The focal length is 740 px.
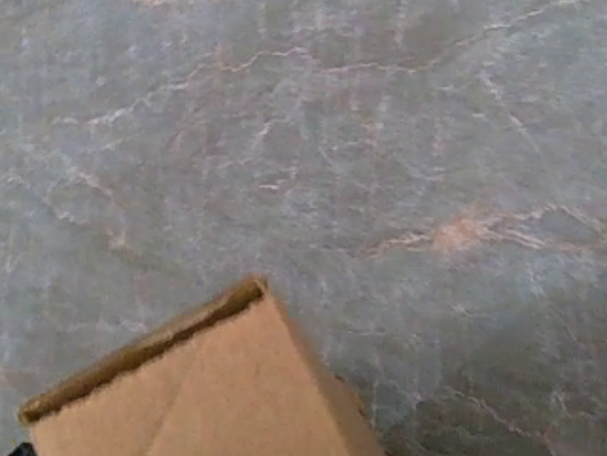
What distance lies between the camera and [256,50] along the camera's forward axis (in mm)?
257

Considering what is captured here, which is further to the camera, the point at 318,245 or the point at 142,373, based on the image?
the point at 318,245

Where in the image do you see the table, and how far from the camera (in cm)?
(469, 72), 20.4 cm

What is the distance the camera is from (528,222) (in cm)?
19.4

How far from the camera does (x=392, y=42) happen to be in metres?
0.22

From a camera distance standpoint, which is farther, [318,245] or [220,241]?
[220,241]

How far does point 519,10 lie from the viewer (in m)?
0.20

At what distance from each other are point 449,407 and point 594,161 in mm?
80

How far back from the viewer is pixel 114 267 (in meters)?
0.31

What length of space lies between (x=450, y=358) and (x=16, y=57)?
0.26m

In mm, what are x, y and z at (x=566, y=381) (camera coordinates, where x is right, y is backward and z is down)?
(68, -189, 40)

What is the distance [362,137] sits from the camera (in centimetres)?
22.9

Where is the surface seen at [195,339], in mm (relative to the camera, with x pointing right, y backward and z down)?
(-16, -109, 16)

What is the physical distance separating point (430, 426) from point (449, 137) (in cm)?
8.4

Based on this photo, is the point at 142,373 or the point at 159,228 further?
the point at 159,228

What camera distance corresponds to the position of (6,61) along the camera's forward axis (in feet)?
1.21

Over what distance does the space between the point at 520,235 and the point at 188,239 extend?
0.440 feet

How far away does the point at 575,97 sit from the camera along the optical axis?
185mm
